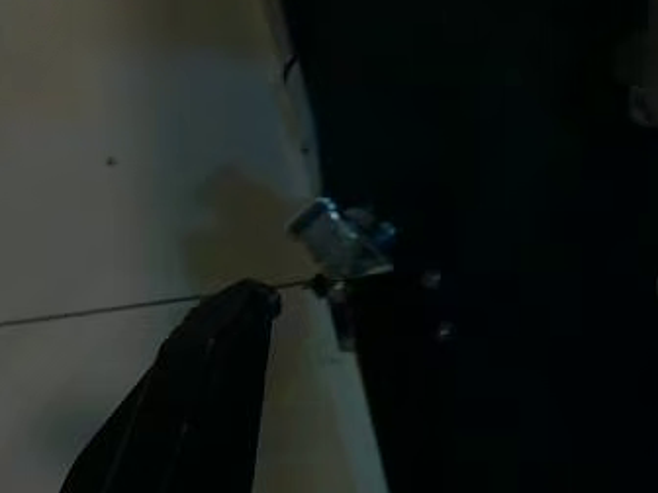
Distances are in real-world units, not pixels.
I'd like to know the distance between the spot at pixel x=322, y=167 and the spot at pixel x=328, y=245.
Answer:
That's roughly 6.0cm.
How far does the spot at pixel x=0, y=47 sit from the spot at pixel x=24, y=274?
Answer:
That's roughly 22.6cm.
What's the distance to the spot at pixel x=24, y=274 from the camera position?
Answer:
Depth: 81.1cm.
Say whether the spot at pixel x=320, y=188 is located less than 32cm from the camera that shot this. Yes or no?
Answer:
no
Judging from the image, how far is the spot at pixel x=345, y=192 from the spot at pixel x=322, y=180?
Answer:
I get 2.0cm.
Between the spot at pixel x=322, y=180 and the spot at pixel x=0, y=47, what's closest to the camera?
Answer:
The spot at pixel x=322, y=180 is closer.
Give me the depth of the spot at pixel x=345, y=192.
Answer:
It's roughly 60.5cm from the lens.
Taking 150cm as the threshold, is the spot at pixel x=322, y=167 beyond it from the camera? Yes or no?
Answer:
no
